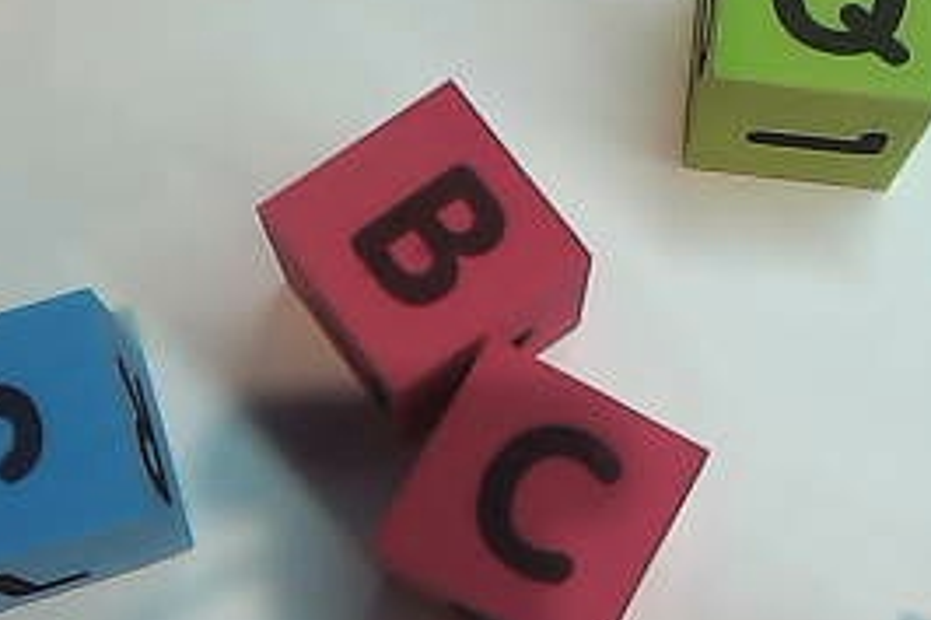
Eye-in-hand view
Input: Edge to edge, how wide is the red block located at (533,509) (mm)? No need to be exact. Reply in plain English.
Output: It's about 50mm across.
